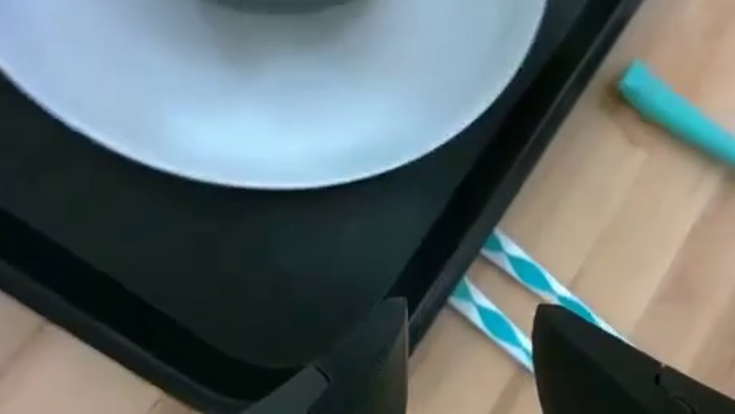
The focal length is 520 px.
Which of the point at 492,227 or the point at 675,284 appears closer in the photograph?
the point at 492,227

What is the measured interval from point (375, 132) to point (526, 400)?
15.4cm

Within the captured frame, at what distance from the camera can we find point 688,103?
0.274 meters

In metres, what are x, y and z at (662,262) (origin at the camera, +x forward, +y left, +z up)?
(0.272, -0.167, -0.031)

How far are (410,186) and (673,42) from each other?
187 mm

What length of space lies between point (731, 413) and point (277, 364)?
200mm

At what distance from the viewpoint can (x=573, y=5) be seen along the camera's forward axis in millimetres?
278

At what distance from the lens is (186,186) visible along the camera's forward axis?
0.772 feet

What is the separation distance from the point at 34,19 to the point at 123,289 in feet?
0.373

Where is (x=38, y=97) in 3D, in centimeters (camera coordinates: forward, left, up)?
(21.3, 12.5, 4.2)

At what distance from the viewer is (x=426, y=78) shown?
24.8 centimetres

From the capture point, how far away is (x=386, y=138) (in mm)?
240

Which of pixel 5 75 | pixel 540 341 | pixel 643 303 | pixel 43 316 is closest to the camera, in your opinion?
pixel 540 341

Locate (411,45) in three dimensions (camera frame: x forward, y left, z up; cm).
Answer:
(25.1, -2.2, 7.8)

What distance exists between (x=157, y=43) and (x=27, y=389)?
153 millimetres

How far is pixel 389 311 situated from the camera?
0.099 m

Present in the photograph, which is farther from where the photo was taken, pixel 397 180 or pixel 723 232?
pixel 723 232

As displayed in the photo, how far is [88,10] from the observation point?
9.12 inches

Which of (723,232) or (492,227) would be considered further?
(723,232)

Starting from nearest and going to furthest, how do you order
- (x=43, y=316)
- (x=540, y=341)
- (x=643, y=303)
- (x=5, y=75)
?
1. (x=540, y=341)
2. (x=43, y=316)
3. (x=5, y=75)
4. (x=643, y=303)

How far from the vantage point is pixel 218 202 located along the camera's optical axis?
236mm

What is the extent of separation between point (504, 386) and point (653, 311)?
0.098 m

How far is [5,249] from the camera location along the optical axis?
0.212 m
